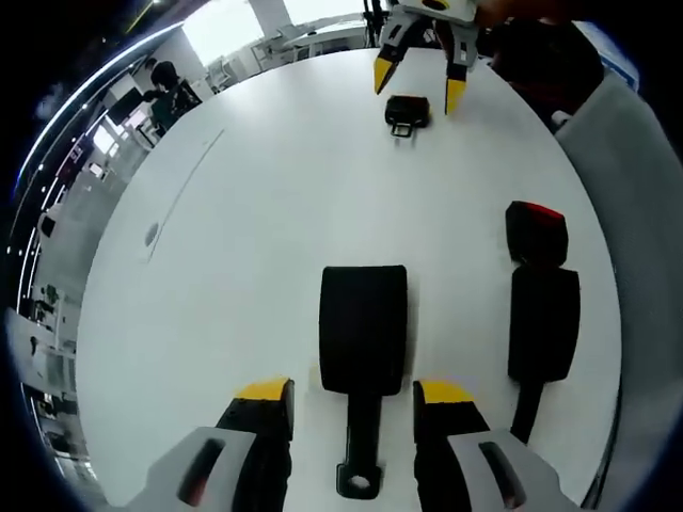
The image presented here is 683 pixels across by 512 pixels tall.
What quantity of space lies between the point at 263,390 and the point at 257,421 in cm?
2.3

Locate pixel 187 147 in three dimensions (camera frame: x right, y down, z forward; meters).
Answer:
(-0.350, -0.265, 0.334)

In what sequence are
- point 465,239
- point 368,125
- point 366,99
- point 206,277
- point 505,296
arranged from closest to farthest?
point 505,296 < point 465,239 < point 206,277 < point 368,125 < point 366,99

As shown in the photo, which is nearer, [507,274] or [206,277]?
[507,274]

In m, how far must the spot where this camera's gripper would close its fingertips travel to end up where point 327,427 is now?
0.05

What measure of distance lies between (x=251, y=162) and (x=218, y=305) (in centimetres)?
18.0

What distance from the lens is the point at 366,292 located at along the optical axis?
0.412 ft

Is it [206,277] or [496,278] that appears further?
[206,277]

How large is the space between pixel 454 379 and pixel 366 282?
0.287 feet

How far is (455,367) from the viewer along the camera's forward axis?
0.13m

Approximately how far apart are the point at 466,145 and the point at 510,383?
0.23 m

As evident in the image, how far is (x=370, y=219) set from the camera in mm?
179

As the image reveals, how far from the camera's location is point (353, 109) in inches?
9.80

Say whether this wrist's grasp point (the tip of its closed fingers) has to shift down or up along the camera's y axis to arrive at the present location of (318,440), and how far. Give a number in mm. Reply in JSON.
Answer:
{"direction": "down", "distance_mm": 59}

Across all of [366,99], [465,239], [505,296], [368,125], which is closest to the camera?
[505,296]

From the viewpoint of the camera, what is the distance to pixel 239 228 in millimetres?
203

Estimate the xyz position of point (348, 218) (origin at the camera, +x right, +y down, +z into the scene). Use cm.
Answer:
(-0.2, -4.4, 18.3)

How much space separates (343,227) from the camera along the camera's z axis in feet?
0.59

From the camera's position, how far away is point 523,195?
16.2 centimetres

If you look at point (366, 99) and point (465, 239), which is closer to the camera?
point (465, 239)

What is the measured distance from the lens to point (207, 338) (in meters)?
0.17

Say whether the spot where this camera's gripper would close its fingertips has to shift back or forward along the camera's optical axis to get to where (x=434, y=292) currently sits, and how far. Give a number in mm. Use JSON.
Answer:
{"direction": "forward", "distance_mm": 33}

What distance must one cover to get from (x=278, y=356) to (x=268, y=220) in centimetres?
12.3

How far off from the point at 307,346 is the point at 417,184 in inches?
6.36

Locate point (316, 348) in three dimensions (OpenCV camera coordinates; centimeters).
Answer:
(-2.4, 5.3, 14.9)

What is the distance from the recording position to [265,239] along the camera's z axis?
191mm

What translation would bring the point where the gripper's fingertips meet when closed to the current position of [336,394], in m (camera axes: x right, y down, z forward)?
(-0.013, 0.024, 0.020)
